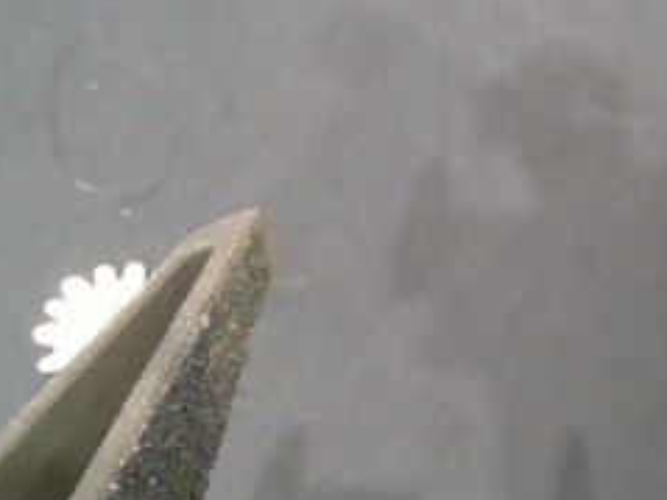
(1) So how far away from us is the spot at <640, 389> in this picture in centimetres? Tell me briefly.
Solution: Approximately 33.6 cm.
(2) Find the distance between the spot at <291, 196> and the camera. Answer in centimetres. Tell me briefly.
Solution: Looks like 35.6 cm.
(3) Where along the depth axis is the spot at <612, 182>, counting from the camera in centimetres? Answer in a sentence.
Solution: That's 35.6 cm.
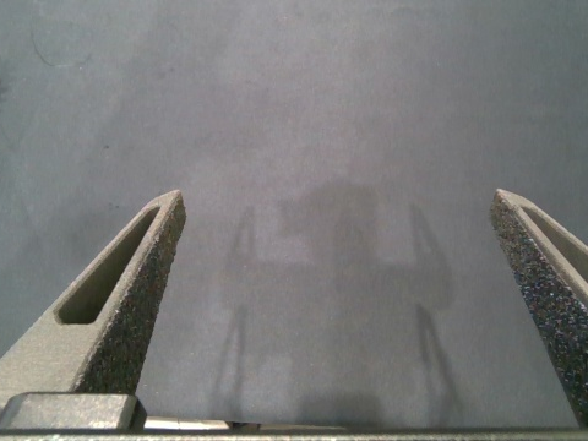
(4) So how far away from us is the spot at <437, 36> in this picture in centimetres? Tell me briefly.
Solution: Approximately 30.1 cm.
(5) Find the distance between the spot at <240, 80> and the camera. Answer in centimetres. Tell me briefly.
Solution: Looks like 29.1 cm.
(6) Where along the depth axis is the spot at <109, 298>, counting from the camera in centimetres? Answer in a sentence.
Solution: That's 8.3 cm.
